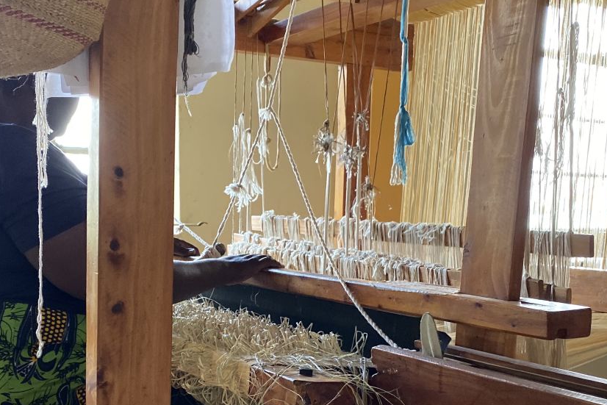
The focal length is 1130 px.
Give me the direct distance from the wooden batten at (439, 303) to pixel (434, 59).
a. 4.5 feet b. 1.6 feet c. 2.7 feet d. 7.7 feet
a
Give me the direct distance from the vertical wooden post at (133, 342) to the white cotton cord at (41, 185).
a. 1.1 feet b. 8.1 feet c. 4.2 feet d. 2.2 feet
a
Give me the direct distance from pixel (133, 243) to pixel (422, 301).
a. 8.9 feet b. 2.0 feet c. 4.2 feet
b
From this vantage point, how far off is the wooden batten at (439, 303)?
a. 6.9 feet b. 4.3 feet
a
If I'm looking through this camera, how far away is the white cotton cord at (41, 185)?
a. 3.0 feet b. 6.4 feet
b
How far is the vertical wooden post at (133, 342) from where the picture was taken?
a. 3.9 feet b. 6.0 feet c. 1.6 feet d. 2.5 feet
b
